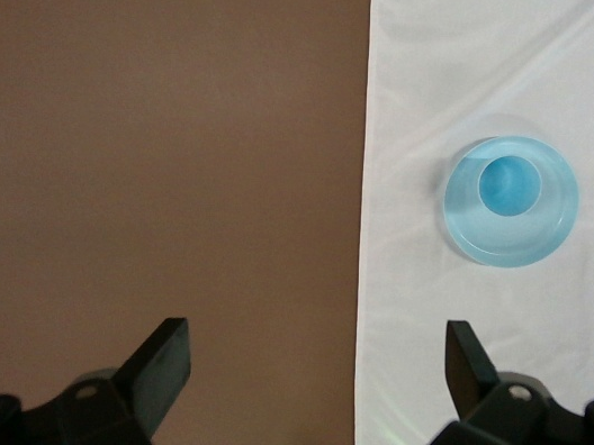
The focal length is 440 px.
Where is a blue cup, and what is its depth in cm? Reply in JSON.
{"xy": [509, 187], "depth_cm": 59.5}
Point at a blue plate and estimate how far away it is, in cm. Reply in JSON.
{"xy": [547, 232], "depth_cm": 61.3}
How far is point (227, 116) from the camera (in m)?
0.614
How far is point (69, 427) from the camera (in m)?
0.092
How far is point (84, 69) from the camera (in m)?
0.612
